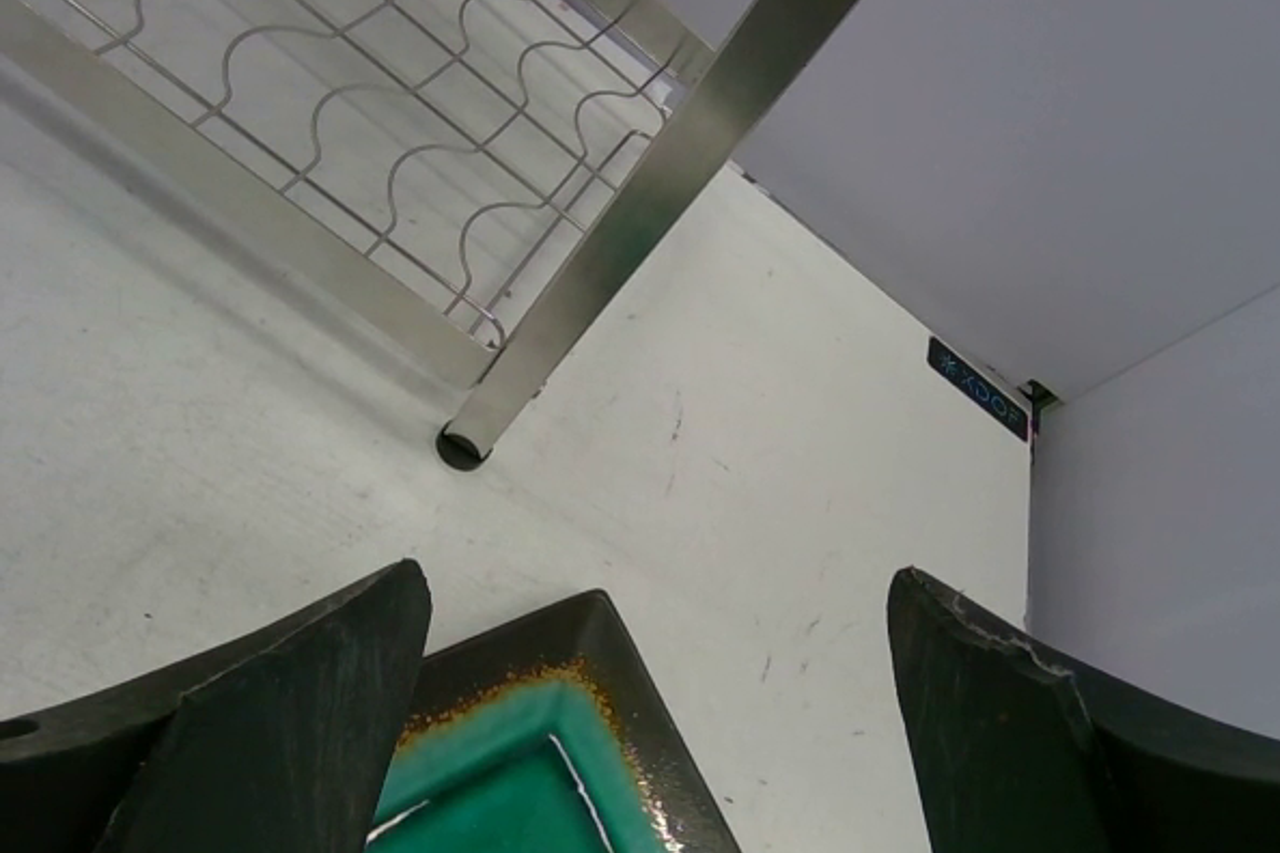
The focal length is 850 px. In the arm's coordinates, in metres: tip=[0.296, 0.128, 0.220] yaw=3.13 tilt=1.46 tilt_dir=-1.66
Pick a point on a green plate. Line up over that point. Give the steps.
Green plate: at (552, 851)
Going straight down, the gripper lands at: (371, 793)
Offset right in the image ≈ 0.066 m
Offset up in the image ≈ -0.015 m
Image right, in the arm's axes = (cos(yaw), sin(yaw)) = (cos(3.13), sin(3.13)) = (-1.000, 0.012)
Image up, in the arm's axes = (-sin(yaw), cos(yaw)) = (-0.012, -1.000)
Move = offset right × image right + offset up × image up = 0.066 × (-1.000, 0.012) + (-0.015) × (-0.012, -1.000) = (-0.066, 0.016) m
Target = tip + move = (0.296, 0.128) + (-0.066, 0.016) = (0.230, 0.144) m
Length of the move = √((-0.066)² + 0.016²) = 0.068 m
Lined up already (within 0.02 m)? 0.068 ≥ 0.02, so no
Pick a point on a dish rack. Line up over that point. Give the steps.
Dish rack: at (447, 141)
Going straight down, the gripper lands at: (371, 793)
Offset right in the image ≈ -0.030 m (measured in the arm's xy plane; from this camera angle, the point appears right of the landing spot)
Offset up in the image ≈ 0.323 m
Image right, in the arm's axes = (cos(yaw), sin(yaw)) = (cos(3.13), sin(3.13)) = (-1.000, 0.012)
Image up, in the arm's axes = (-sin(yaw), cos(yaw)) = (-0.012, -1.000)
Move = offset right × image right + offset up × image up = -0.030 × (-1.000, 0.012) + 0.323 × (-0.012, -1.000) = (0.026, -0.323) m
Target = tip + move = (0.296, 0.128) + (0.026, -0.323) = (0.322, -0.195) m
Length of the move = √(0.026² + (-0.323)²) = 0.324 m
Lined up already (within 0.02 m)? 0.324 ≥ 0.02, so no
